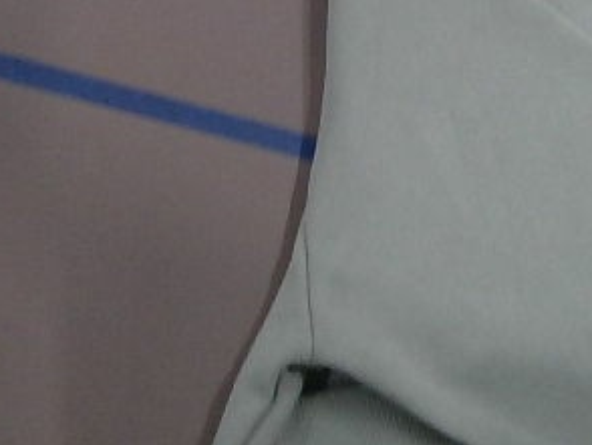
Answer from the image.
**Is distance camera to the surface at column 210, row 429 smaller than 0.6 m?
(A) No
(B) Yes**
B

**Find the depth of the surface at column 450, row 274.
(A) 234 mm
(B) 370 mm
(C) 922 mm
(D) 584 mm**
B

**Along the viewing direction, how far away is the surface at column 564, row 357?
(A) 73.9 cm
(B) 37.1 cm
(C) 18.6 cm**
B

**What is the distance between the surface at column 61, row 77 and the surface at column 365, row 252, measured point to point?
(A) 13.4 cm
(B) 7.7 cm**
A

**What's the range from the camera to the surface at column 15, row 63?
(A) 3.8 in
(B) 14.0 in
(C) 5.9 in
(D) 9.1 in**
B

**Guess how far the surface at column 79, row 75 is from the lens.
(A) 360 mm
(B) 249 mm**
A

